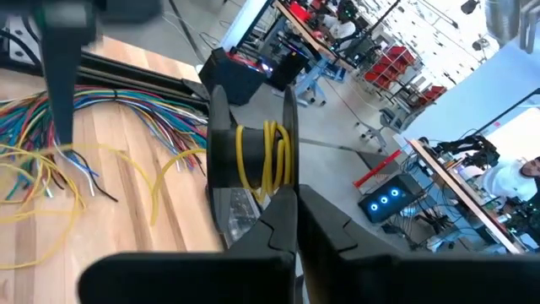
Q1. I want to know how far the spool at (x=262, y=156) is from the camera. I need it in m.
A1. 0.13 m.

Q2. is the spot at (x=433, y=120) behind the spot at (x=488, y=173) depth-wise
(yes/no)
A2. Yes.

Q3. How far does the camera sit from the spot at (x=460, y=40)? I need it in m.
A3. 4.05 m.

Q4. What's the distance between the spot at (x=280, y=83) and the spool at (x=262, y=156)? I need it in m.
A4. 3.37 m.

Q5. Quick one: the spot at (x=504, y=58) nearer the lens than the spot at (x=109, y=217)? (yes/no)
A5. No.

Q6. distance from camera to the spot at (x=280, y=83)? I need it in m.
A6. 3.39 m.

